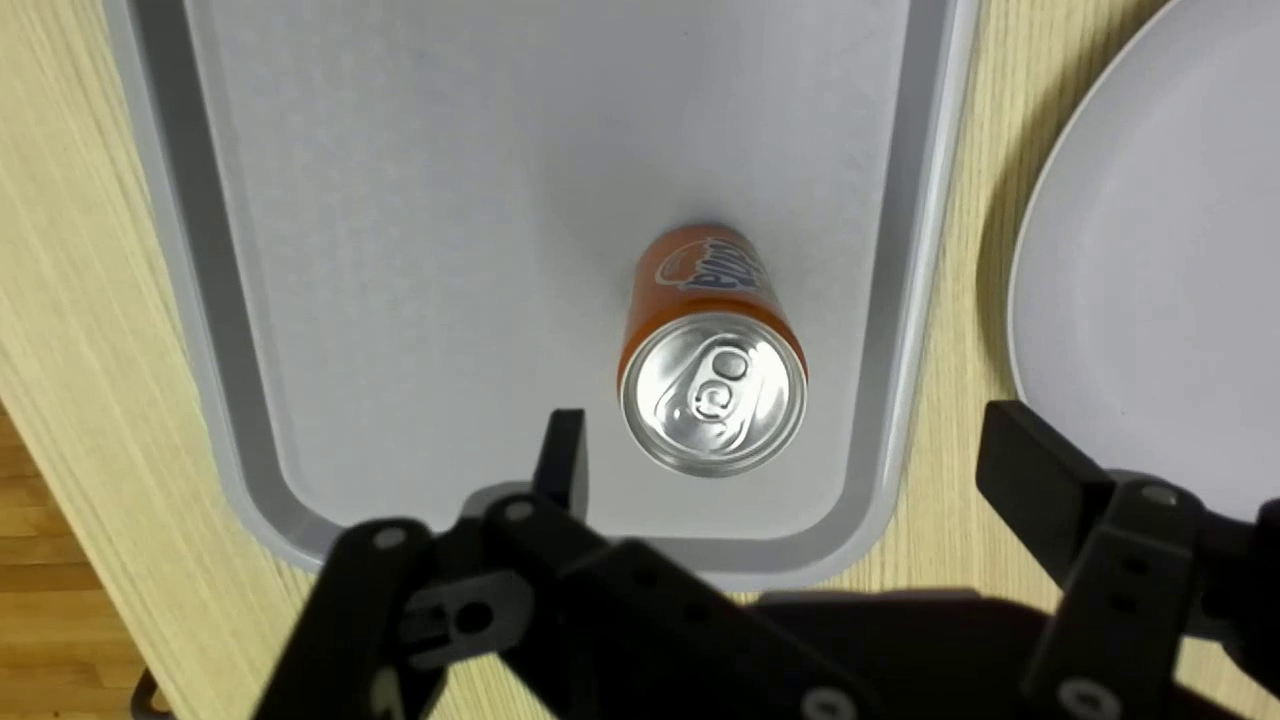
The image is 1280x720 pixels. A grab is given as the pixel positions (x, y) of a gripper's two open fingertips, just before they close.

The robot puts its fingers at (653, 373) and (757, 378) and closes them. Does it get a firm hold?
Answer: No

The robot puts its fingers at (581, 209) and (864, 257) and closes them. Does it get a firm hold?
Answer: No

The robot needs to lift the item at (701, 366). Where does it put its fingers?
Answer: [[592, 367], [829, 339]]

